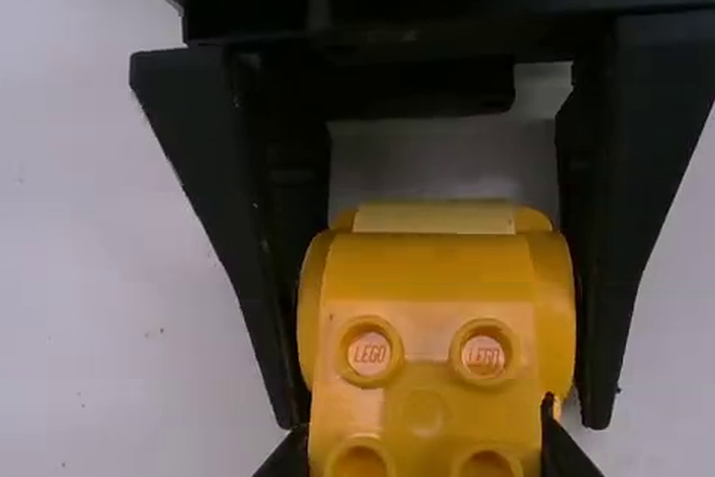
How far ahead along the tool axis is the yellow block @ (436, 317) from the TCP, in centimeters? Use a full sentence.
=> The fingertips would draw even with the yellow block @ (436, 317) after a forward move of 0.6cm.
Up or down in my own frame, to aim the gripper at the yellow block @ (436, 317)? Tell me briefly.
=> Move the gripper up.
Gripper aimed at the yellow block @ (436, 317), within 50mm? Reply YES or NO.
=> YES
